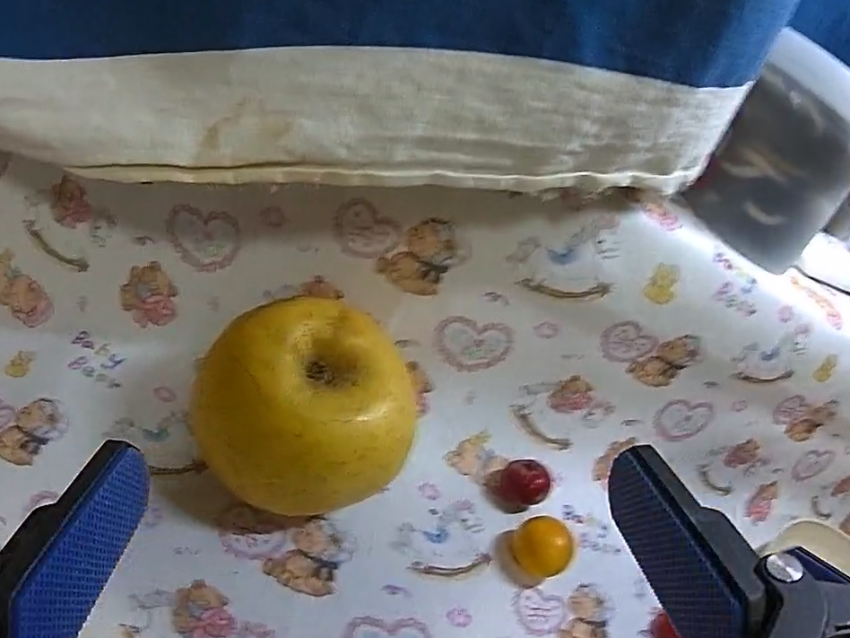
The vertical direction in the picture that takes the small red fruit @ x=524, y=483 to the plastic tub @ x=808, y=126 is up.
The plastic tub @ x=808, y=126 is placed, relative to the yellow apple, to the right in this shot.
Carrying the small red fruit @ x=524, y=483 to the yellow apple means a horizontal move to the left in the frame.
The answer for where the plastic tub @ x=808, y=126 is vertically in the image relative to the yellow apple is up.
